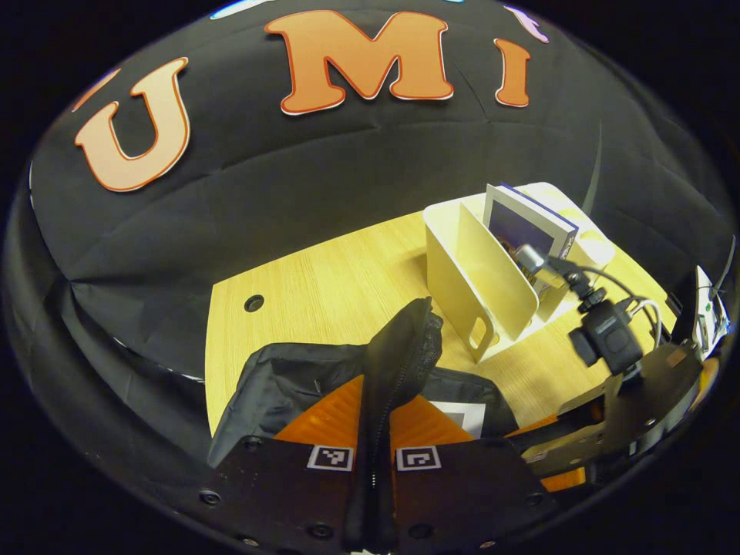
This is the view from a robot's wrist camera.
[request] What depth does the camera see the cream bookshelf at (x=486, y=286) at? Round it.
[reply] approx. 42 centimeters
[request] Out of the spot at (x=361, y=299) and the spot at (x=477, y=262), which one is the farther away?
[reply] the spot at (x=361, y=299)
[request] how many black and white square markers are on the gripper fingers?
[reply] two
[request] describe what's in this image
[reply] A fisheye wrist view of a gripper holding a black zippered fabric item over a wooden table with a cream organizer on it, in front of a black cloth backdrop with large orange letters.
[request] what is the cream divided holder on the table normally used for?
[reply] It's for keeping things like books and papers upright and organized.
